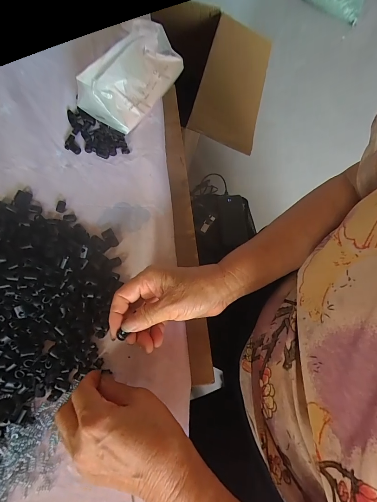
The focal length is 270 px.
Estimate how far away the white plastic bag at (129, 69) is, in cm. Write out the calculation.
Endpoints: (162, 26), (87, 113)
Physical size: about 17.2 cm
Size in the image = sqrt((162 - 87)^2 + (113 - 26)^2) = 115 px
Distance from the camera = focal length * physical size / size in the image = 270 * 17.2 / 115 = 40.4 cm
